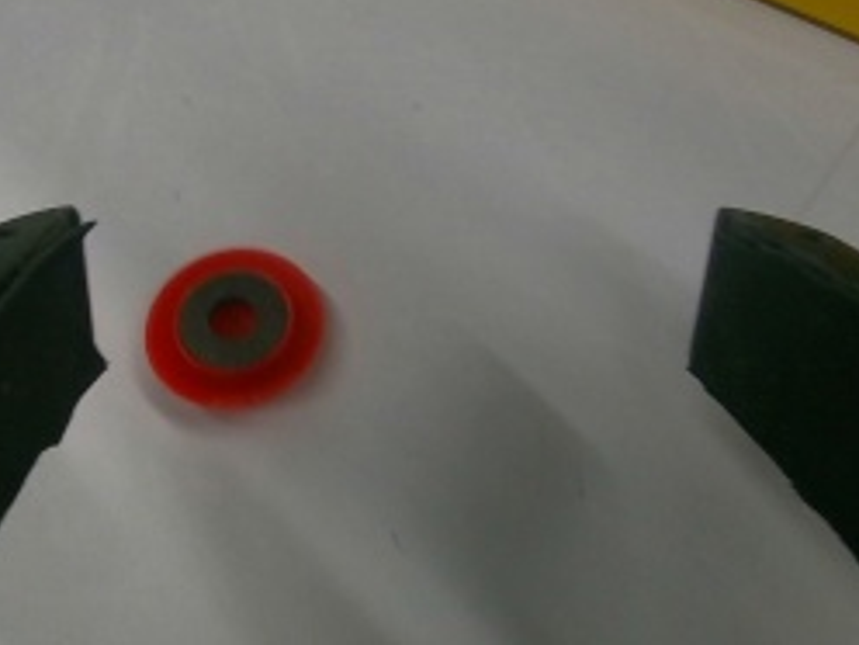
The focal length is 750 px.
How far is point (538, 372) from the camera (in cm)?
12.2
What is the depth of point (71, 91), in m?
0.163
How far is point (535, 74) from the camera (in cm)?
15.9
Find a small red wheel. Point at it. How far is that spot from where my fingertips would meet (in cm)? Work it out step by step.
Where the fingertips would meet: at (390, 286), depth ≈ 11.2 cm
Small red wheel: at (233, 331), depth ≈ 12.2 cm
Forward = object depth - fingertip depth = 12.2 - 11.2 = 1.0 cm
Right of the fingertips ≈ -2.5 cm
Down from the fingertips ≈ 0.8 cm
Total distance = √(forward² + right² + down²) = √(1.0² + (-2.5)² + 0.8²) = 2.8 cm
